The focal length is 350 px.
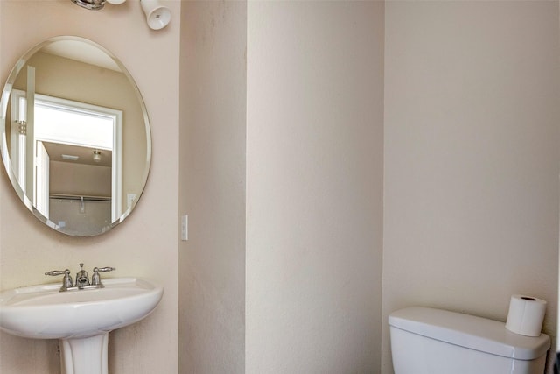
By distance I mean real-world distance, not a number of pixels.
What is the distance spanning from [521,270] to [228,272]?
3.29ft

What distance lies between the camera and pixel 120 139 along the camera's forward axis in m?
1.60

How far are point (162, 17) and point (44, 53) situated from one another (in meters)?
0.52

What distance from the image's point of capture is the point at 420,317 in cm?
125

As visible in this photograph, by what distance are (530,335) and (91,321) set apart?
4.50 ft

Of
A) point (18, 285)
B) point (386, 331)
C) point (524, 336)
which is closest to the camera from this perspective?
point (524, 336)

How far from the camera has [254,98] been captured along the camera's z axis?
118 centimetres

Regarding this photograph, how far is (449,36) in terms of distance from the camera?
1.43 m

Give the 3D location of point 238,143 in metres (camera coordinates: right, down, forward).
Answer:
(-0.14, -0.15, 1.20)

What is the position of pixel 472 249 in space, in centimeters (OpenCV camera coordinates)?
(72, 23, 132)

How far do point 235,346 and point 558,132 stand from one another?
1.29m

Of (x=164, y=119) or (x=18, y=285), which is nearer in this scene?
(x=18, y=285)

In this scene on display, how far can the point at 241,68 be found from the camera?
1.19 meters

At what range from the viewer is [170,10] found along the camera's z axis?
1689mm

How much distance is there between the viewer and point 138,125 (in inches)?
64.2

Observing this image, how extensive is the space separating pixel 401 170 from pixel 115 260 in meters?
1.32

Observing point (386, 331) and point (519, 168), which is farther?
point (386, 331)

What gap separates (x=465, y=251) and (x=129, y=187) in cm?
142

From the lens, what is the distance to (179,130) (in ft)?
5.72

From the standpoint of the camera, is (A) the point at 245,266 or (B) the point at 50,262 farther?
(B) the point at 50,262

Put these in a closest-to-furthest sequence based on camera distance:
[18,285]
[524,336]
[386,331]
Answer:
[524,336], [18,285], [386,331]

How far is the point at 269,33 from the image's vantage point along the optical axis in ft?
3.99

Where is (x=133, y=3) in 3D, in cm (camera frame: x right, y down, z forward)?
(-68, -85, 165)
